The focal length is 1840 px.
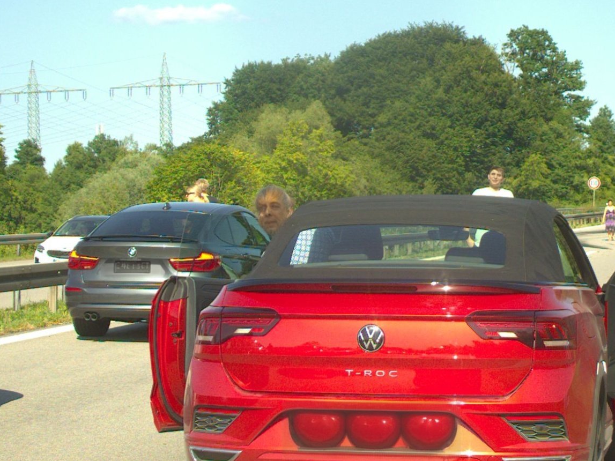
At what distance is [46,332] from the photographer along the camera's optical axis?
807 inches

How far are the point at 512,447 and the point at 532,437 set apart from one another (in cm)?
9

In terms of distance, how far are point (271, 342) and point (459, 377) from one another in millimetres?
765

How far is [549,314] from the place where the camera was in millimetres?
7395

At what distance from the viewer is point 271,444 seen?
740cm

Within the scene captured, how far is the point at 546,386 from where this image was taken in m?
7.27

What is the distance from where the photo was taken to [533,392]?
7.25 meters

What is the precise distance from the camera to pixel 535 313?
24.1 ft

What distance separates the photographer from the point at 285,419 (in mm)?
7401

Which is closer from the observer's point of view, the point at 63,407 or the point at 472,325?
the point at 472,325

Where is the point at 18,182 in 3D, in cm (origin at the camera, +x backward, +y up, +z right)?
(-7754, 200, -1215)

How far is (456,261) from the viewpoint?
7.38 m

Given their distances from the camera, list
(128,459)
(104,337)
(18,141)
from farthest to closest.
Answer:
(18,141)
(104,337)
(128,459)

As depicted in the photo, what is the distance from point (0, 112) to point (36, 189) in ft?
11.4

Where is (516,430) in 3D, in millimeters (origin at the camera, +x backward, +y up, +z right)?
(-7102, -768, 807)

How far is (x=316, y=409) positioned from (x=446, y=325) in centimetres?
62

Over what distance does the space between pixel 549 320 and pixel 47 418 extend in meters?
6.12

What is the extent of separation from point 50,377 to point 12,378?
0.33 meters

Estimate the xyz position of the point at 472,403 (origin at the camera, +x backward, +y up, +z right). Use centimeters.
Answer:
(-730, -68, 66)

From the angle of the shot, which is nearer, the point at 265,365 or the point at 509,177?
the point at 265,365

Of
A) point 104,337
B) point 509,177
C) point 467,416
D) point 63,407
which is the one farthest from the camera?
point 509,177

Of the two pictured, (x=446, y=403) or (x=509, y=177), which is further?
(x=509, y=177)

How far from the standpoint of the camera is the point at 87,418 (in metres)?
12.7
